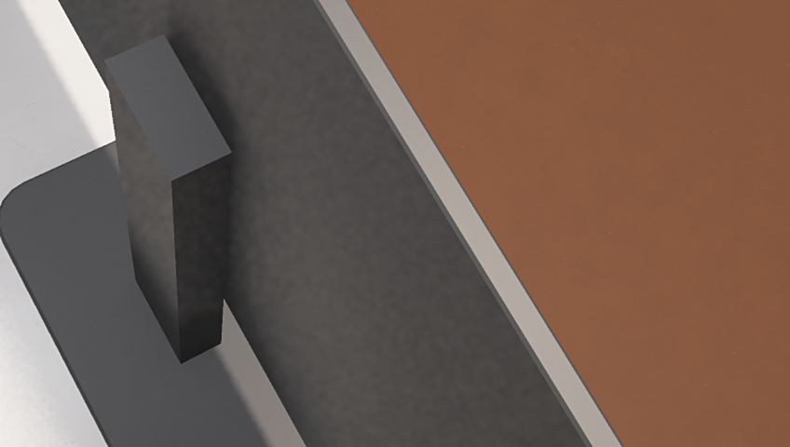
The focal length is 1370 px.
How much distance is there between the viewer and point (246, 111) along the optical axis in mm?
465

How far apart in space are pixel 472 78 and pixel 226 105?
4.649ft

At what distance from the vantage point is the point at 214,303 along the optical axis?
67.9 centimetres

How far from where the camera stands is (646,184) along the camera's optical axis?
1865mm

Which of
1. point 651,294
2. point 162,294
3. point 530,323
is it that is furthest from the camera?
point 651,294

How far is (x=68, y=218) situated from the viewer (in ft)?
2.536

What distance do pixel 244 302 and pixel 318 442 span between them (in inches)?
2.91

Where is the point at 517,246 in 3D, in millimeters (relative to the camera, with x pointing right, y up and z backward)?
(162, -30, -1809)

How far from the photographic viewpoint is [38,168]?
0.792 meters

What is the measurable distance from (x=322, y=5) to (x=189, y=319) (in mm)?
362

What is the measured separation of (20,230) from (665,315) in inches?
46.72

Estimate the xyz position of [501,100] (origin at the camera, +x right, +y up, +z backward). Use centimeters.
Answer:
(14.7, 17.0, -188.1)

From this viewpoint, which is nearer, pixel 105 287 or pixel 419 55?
pixel 105 287

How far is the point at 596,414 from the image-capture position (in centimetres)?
31.8

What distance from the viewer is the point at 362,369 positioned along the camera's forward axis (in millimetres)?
485

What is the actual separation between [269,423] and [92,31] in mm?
231

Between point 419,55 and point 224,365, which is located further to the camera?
point 419,55

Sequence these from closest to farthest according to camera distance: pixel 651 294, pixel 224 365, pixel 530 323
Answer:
pixel 530 323 → pixel 224 365 → pixel 651 294

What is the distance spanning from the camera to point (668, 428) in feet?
5.738

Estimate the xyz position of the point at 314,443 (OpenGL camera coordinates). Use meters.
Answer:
(-0.038, -0.104, -0.645)

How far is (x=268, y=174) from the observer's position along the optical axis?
478 mm

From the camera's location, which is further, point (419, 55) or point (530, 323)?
point (419, 55)

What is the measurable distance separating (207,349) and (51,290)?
9.3cm
